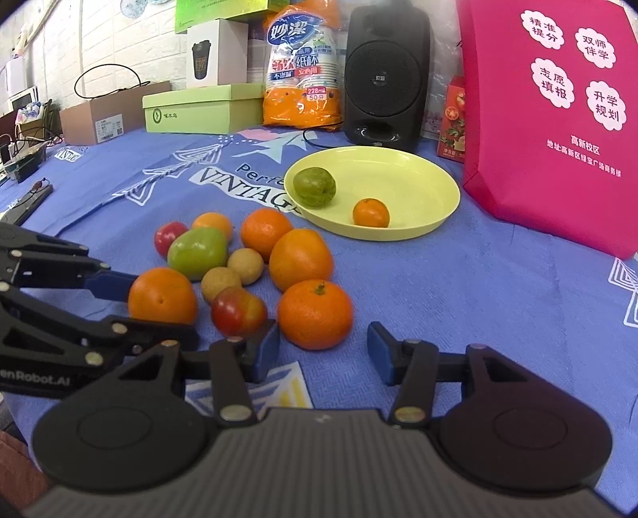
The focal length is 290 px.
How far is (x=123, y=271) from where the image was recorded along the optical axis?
0.203 metres

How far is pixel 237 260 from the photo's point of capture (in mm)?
192

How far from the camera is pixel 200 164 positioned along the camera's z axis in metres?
0.379

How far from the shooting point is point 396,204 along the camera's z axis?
0.289 metres

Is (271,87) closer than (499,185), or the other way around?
(499,185)

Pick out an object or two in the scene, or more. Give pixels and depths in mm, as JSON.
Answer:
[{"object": "cardboard box", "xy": [99, 114], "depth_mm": 500}, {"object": "stemmed tangerine", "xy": [314, 313], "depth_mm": 147}]

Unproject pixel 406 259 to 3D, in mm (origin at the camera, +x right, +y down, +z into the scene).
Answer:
(67, 3, 227)

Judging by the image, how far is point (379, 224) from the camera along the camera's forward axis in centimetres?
23.9

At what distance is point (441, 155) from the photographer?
1.310 ft

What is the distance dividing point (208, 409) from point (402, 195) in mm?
271

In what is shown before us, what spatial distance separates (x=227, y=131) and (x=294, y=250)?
0.395 metres

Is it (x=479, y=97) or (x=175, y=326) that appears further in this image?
(x=479, y=97)

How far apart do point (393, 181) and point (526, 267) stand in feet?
0.586

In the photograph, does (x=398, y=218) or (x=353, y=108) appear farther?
(x=353, y=108)

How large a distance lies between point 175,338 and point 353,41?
439 millimetres

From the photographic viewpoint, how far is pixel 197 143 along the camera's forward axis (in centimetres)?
43.2

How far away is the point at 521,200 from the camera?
0.829 feet

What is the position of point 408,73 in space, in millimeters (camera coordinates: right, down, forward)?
(120, -253, 344)
